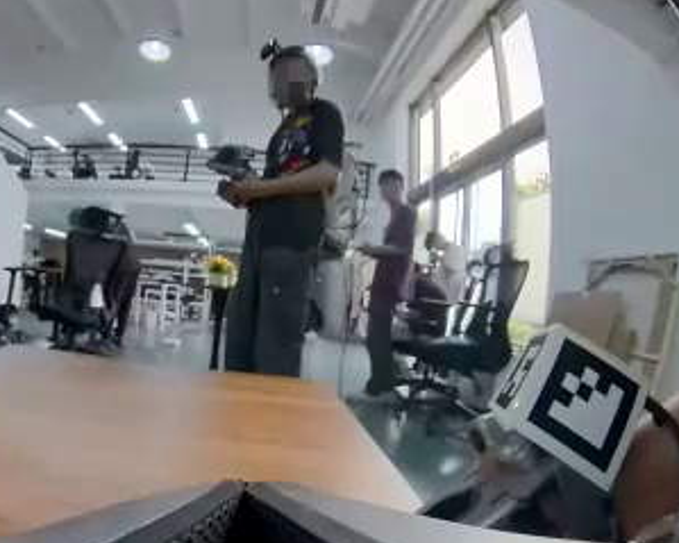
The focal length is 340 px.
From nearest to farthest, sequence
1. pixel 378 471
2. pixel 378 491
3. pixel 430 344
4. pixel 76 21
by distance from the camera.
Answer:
pixel 378 491 → pixel 378 471 → pixel 430 344 → pixel 76 21

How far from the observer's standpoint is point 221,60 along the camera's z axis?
18.626 feet

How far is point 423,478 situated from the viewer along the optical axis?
57.20 inches

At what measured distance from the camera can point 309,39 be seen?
5.433 meters

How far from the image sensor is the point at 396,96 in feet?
19.667

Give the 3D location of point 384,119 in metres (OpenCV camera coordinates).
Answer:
(0.933, -2.863, 6.533)

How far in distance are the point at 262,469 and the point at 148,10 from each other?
6.771 m

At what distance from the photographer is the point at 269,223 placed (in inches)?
51.04

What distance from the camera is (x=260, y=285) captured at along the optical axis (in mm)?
1296

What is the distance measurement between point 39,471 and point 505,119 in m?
4.759

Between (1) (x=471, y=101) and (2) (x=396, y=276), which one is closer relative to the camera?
(2) (x=396, y=276)

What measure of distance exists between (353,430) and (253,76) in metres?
6.879

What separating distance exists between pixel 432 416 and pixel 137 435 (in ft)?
7.031

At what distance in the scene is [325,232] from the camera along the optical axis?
53.09 inches

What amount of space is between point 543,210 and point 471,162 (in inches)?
51.93

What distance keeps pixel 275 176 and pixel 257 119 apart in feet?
19.621

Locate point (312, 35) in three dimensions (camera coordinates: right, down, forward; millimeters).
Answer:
(-252, -3958, 5336)

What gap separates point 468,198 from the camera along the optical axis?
471.9 cm

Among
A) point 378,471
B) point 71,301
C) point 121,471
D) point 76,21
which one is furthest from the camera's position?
point 76,21

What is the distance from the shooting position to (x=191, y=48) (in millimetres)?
5395

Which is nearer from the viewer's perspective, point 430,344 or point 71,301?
point 71,301

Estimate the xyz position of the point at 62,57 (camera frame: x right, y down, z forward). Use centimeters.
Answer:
(-485.0, -435.6, 467.2)

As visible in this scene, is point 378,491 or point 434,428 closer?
point 378,491
